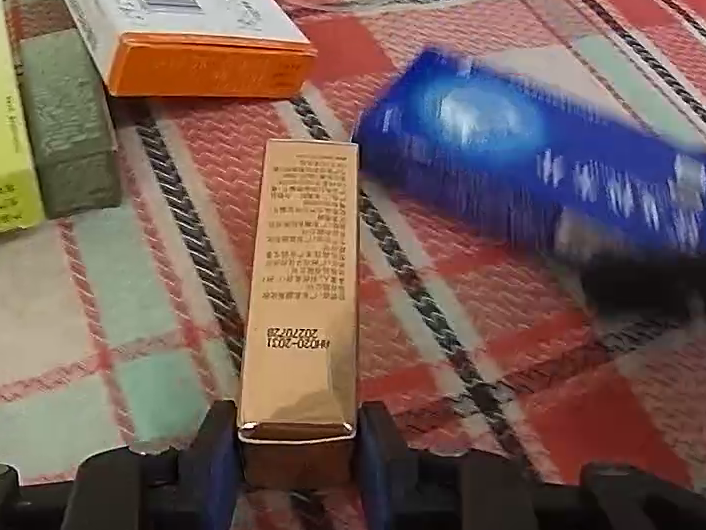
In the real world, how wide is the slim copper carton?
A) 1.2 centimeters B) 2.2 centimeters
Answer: B
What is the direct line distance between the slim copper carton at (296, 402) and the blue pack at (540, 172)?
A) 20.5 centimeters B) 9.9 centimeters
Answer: B
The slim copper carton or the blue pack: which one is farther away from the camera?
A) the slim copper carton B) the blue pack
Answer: B
